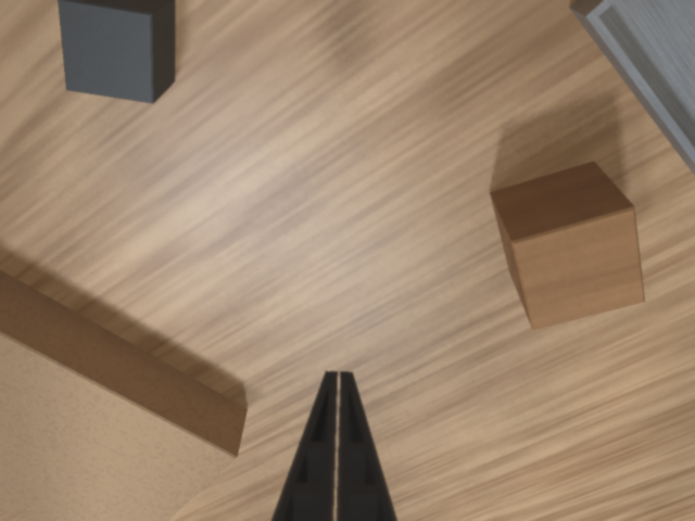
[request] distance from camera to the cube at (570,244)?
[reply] Looks like 20.0 cm.
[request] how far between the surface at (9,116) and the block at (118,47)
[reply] They're about 7.1 cm apart.
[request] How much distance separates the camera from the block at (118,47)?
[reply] Somewhere near 18.0 cm.
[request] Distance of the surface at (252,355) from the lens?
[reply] The surface at (252,355) sits about 28.1 cm away.
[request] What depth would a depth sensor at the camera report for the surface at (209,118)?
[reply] I'd estimate 22.0 cm.
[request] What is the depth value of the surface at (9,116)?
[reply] The camera is 22.1 cm from the surface at (9,116).
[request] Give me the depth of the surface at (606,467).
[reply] 31.8 cm or so.
